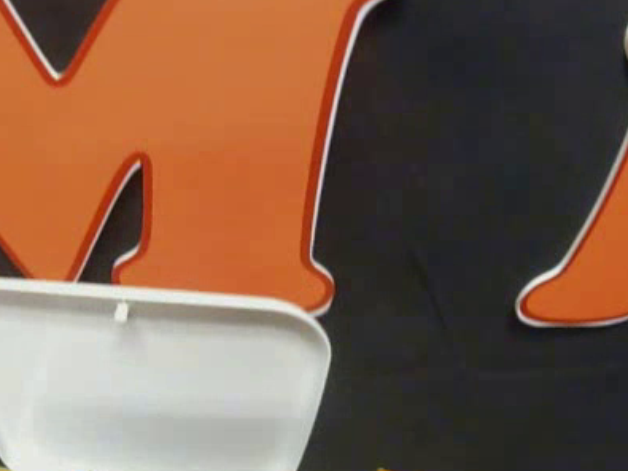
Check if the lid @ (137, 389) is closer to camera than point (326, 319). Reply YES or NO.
YES

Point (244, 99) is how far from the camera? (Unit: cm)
Roughly 25.4 centimetres from the viewpoint.

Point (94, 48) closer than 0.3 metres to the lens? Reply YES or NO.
YES

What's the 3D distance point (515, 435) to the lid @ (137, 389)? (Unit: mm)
450 millimetres

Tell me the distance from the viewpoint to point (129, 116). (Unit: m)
Maybe 0.249 metres.

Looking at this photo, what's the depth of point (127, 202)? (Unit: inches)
11.0 inches from the camera.

